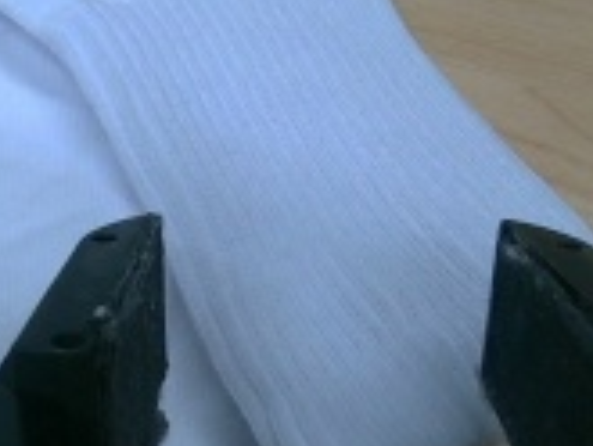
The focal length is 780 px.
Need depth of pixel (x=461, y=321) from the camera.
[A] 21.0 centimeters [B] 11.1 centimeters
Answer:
B
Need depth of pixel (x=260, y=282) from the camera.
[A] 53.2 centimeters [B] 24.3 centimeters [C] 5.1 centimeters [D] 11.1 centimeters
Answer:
D
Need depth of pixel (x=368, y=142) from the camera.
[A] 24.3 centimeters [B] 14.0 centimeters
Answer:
B
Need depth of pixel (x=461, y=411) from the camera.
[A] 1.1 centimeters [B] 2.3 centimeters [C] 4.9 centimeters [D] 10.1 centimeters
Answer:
D
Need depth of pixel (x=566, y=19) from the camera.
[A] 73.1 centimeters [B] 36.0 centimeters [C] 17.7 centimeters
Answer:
C
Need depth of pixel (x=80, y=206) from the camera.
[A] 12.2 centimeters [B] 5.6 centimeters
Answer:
A
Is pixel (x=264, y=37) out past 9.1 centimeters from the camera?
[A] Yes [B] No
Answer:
A
